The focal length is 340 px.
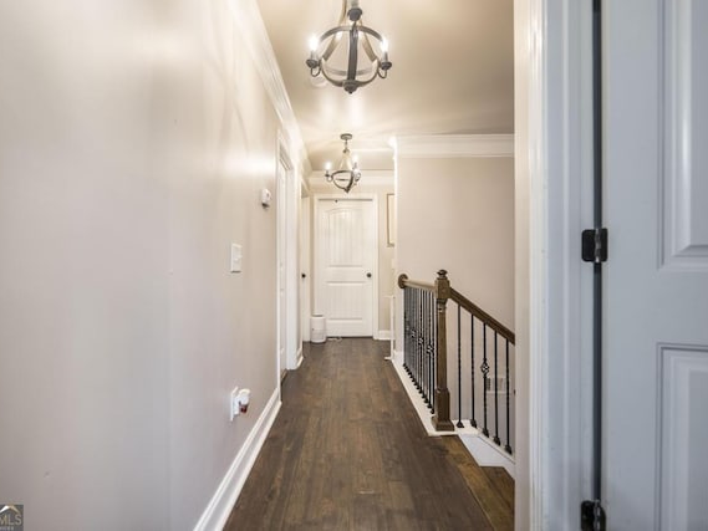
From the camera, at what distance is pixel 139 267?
88 centimetres

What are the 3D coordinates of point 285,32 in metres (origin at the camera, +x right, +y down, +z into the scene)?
(-0.42, -1.43, 2.09)

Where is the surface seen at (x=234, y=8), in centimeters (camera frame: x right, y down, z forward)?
(-56, -121, 160)

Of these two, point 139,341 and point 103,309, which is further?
point 139,341

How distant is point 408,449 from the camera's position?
1982 millimetres

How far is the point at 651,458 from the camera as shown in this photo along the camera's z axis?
35.0 inches

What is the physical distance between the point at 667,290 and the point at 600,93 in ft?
1.73

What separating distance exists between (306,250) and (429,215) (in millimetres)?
1852

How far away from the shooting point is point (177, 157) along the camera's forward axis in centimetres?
106

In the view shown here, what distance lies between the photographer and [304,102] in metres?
2.96

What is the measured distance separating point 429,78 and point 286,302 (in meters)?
2.31

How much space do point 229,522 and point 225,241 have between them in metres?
1.17

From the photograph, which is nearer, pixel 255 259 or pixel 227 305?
pixel 227 305

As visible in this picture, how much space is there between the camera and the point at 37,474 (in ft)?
1.90

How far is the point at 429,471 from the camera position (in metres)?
1.77

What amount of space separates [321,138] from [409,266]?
67.5 inches

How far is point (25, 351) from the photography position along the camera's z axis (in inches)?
21.9

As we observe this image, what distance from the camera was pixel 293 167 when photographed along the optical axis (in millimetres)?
3440

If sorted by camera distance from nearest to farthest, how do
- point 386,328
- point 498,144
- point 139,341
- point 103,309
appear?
point 103,309 < point 139,341 < point 498,144 < point 386,328

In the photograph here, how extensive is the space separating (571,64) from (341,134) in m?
2.95

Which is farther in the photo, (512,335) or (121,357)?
(512,335)

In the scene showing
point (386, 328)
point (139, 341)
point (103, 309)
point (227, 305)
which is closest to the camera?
point (103, 309)

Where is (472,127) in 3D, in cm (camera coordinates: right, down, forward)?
(121, -142, 357)
